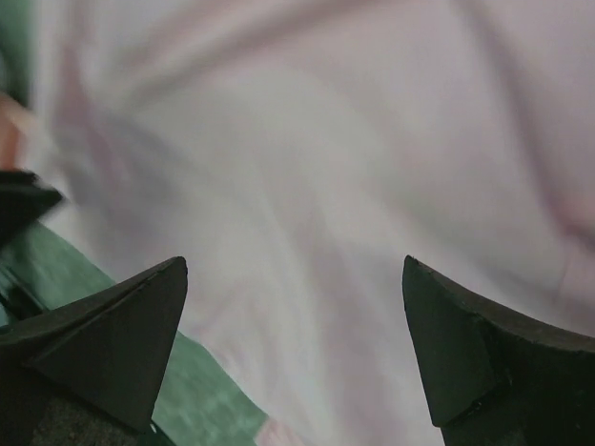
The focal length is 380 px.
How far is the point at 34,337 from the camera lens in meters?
0.072

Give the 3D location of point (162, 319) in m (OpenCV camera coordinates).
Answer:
(-0.045, 0.032, 0.126)

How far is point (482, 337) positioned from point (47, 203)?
0.286 metres

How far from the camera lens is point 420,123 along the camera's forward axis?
0.199 meters

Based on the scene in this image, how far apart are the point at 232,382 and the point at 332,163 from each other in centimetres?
21.2

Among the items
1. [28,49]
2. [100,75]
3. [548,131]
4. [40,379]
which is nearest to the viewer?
[40,379]

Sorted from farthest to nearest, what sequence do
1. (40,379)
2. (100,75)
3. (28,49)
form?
(28,49) → (100,75) → (40,379)

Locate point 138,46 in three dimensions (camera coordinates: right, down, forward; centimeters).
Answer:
(-13.3, -14.8, 31.2)

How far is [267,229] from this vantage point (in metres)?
0.271

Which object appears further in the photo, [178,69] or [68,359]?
[178,69]

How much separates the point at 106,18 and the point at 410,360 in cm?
37.1

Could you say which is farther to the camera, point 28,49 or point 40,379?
point 28,49

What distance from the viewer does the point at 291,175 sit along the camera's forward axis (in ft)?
0.825

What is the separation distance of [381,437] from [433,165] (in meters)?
0.183

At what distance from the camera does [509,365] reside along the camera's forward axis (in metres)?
0.069

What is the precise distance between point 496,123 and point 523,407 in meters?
0.152

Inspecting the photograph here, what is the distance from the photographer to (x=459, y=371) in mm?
92

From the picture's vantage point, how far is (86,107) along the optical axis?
371 mm

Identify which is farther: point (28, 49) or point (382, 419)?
point (28, 49)

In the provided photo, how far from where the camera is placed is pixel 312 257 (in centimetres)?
25.4

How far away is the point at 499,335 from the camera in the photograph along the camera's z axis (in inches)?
2.89

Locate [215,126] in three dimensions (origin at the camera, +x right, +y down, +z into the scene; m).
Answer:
(-0.062, -0.072, 0.281)
